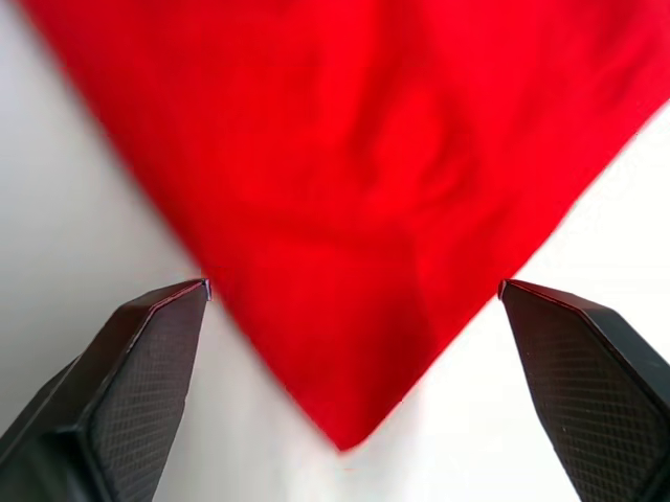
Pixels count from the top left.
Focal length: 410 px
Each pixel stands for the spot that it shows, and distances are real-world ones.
A straight line from the spot at pixel (369, 65) to the spot at pixel (318, 256) would be 0.06 meters long.
As the crow flies, the spot at pixel (364, 92) to the spot at pixel (412, 219) is 0.04 meters.
Looking through the camera, the spot at pixel (412, 219) is about 0.12 meters away.
The camera sees the spot at pixel (318, 256) at a depth of 0.11 meters.
The camera sees the spot at pixel (343, 472) at a depth of 0.11 meters.
